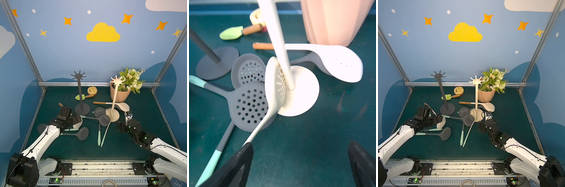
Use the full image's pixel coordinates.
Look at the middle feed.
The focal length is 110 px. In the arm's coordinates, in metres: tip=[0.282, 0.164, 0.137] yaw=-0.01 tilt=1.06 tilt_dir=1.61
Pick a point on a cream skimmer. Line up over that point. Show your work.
Cream skimmer: pixel (276, 84)
Going straight down, the gripper lands at: (306, 157)
Error right in the picture ≈ -0.049 m
Error up in the picture ≈ 0.104 m
Picture right, in the arm's axes = (cos(yaw), sin(yaw)) = (cos(-0.01), sin(-0.01)) = (1.000, -0.010)
Picture up, in the arm's axes = (-sin(yaw), cos(yaw)) = (0.010, 1.000)
Move = error right * picture right + error up * picture up = -0.049 * (1.000, -0.010) + 0.104 * (0.010, 1.000) = (-0.048, 0.104) m
New position = tip + move = (0.282, 0.164) + (-0.048, 0.104) = (0.234, 0.268) m
Distance to move = sqrt((-0.048)^2 + 0.104^2) = 0.115 m
Already lined up (within 0.02 m)? 0.115 >= 0.02, so no
